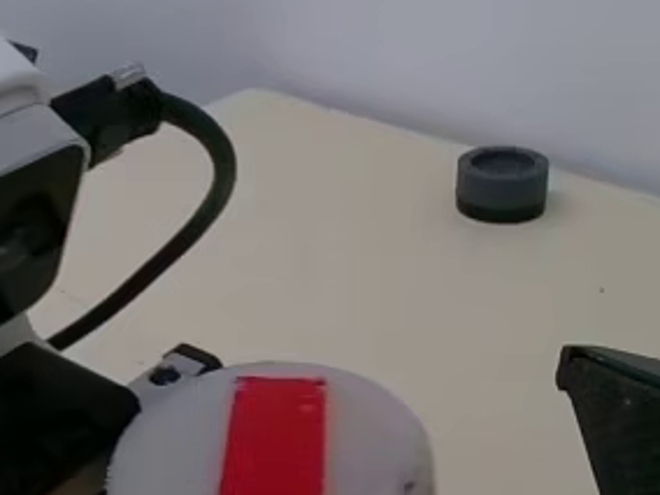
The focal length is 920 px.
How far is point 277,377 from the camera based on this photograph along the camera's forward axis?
11.9 centimetres

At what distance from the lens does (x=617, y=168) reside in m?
0.70

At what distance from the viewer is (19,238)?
13.5 centimetres

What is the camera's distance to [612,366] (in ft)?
0.33

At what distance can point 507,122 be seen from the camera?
0.74m

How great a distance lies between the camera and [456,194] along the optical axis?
2.282 feet

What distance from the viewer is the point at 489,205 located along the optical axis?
2.181 feet
